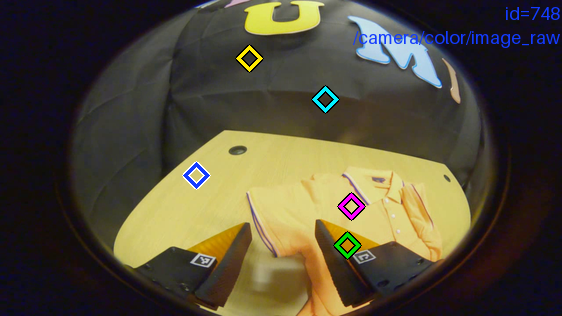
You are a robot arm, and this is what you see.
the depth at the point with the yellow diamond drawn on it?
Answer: 15.0 inches
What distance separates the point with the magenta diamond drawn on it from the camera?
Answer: 9.8 inches
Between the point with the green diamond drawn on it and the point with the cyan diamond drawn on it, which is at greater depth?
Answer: the point with the cyan diamond drawn on it
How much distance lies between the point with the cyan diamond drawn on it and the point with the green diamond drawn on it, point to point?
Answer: 18.2 inches
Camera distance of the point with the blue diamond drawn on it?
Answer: 12.0 inches
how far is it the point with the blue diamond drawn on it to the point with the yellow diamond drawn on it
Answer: 19.3 inches
